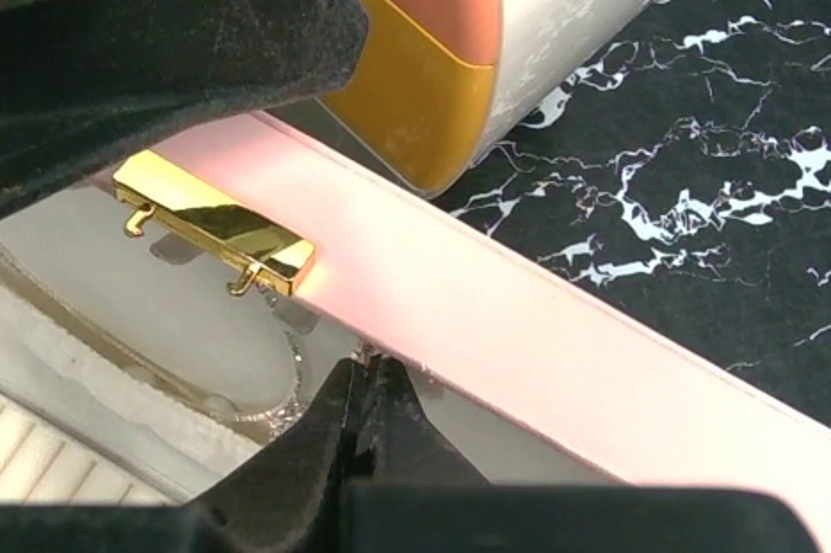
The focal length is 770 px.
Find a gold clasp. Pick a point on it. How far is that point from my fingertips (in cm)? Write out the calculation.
Where the fingertips would meet: pixel (366, 375), depth: about 14.9 cm
Gold clasp: pixel (168, 196), depth: about 11.6 cm
Forward = object depth - fingertip depth = 11.6 - 14.9 = -3.3 cm
Right of the fingertips: about -2.8 cm
Down from the fingertips: about -3.1 cm
Straight-line distance = sqrt(forward^2 + right^2 + down^2) = sqrt((-3.3)^2 + (-2.8)^2 + (-3.1)^2) = 5.3 cm
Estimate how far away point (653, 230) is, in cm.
40.5
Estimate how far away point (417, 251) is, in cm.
12.1
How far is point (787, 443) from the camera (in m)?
0.120
